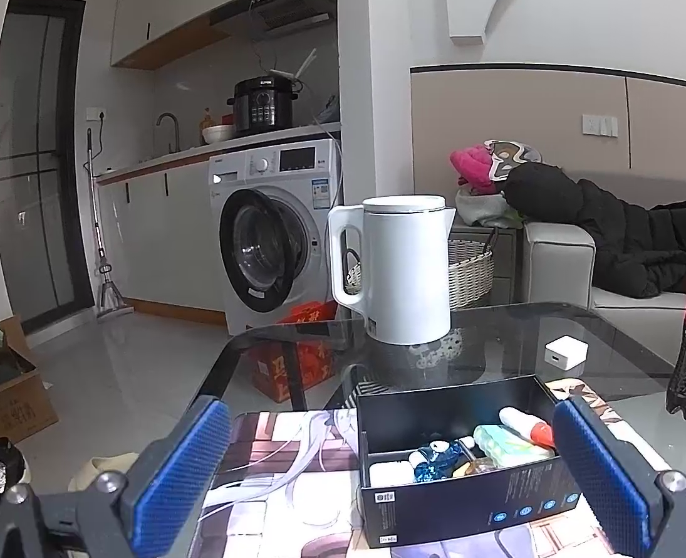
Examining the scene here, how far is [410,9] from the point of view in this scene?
1574 millimetres

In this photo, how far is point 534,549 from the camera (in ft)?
0.687

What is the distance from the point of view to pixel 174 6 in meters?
1.701

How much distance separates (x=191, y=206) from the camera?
1803 millimetres

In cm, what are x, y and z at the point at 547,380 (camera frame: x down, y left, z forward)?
(13.4, -26.5, 43.9)

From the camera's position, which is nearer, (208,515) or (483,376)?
(208,515)

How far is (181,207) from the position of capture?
1.832m

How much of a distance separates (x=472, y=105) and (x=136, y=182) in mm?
1850

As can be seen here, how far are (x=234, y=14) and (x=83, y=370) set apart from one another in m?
1.890

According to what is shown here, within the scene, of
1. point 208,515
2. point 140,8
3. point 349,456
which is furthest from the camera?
point 140,8

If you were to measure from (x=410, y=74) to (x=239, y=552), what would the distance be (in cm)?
189.4

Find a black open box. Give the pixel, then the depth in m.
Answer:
[461,486], 0.222 m

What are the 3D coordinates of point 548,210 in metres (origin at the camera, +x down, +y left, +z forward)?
(-0.226, -0.659, 1.107)

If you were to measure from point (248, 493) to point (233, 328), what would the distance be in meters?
1.458

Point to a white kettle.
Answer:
(398, 268)

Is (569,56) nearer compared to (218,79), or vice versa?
(569,56)

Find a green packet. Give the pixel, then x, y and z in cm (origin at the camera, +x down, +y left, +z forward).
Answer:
[504,444], at (14.2, -13.5, 28.7)

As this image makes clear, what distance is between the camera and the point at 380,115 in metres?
1.330

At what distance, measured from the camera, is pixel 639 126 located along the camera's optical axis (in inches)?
49.37

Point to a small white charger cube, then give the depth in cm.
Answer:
[565,353], 46.0 cm

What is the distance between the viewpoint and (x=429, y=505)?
0.742 ft
